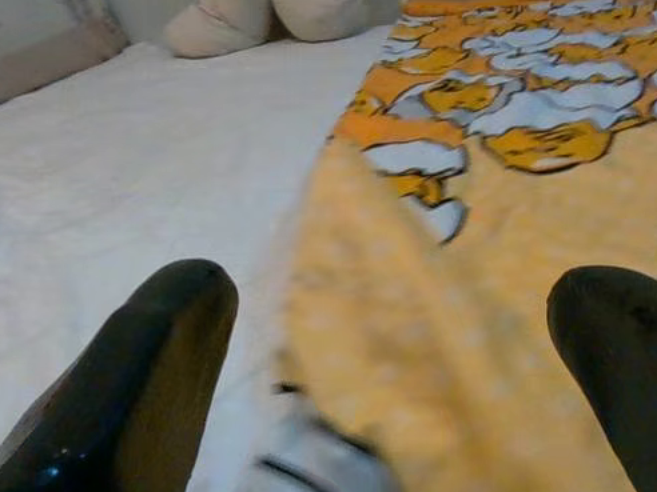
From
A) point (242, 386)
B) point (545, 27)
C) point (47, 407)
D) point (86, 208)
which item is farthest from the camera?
point (545, 27)

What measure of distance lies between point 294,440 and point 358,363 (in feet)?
0.180

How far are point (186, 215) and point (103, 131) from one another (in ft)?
1.281

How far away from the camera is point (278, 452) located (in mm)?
301

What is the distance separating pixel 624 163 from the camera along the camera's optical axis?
1.539ft

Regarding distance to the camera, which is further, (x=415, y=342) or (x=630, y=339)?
(x=415, y=342)

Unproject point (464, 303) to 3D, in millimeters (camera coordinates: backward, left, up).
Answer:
(-283, -72, -30)

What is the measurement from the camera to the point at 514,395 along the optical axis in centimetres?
25.3

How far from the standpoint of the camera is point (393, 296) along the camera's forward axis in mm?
297

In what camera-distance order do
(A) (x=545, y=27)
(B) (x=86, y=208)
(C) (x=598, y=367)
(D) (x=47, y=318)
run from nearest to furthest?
(C) (x=598, y=367) < (D) (x=47, y=318) < (B) (x=86, y=208) < (A) (x=545, y=27)

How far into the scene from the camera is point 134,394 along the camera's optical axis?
0.065 metres

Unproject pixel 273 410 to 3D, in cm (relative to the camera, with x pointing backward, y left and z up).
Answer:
(-32.3, 3.2, -9.7)

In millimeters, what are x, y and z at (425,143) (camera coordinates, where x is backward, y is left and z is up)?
(-577, -105, 111)

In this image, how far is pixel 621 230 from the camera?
1.238ft

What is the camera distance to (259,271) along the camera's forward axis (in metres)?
0.445

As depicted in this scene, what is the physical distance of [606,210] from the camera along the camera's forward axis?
404 millimetres

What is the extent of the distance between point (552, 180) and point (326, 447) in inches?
12.23

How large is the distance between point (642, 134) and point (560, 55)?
0.337 metres

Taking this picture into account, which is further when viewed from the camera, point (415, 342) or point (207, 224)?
point (207, 224)

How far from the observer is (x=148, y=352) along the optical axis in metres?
0.071

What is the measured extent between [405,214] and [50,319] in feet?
0.993

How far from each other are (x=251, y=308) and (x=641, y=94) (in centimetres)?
52.5

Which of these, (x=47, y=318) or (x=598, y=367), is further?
(x=47, y=318)
